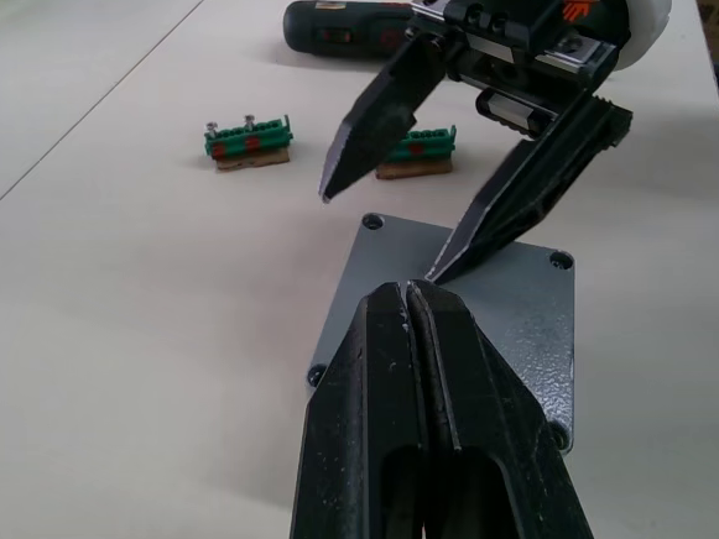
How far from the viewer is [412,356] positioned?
6.9 cm

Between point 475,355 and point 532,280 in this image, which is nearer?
point 475,355

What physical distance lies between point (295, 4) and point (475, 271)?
258 mm

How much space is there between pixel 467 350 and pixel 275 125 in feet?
0.776

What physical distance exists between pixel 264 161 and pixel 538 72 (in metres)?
0.165

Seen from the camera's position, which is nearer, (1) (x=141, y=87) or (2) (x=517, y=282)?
(2) (x=517, y=282)

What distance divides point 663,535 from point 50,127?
0.372 metres

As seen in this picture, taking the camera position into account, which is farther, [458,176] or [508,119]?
[458,176]

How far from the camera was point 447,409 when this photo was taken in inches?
2.40

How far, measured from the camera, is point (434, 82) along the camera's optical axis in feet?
0.606

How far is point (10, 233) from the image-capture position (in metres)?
0.250

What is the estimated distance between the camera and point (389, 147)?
0.189m

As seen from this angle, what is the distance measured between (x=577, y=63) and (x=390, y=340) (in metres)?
0.114

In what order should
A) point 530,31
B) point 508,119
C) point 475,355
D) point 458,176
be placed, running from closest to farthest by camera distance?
point 475,355, point 530,31, point 508,119, point 458,176

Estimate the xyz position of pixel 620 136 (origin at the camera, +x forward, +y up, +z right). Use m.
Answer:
(0.154, 0.043, 0.084)

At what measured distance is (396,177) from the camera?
0.887 ft

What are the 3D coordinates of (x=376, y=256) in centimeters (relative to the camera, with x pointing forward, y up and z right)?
(15.4, 0.4, 0.5)

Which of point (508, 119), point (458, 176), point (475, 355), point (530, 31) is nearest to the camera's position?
point (475, 355)

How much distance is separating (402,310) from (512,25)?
0.352 ft

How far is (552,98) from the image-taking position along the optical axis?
0.158 m

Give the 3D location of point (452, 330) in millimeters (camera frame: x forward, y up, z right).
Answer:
(72, -9, 14)

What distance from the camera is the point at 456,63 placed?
6.84 inches

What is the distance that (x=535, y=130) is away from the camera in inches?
6.48
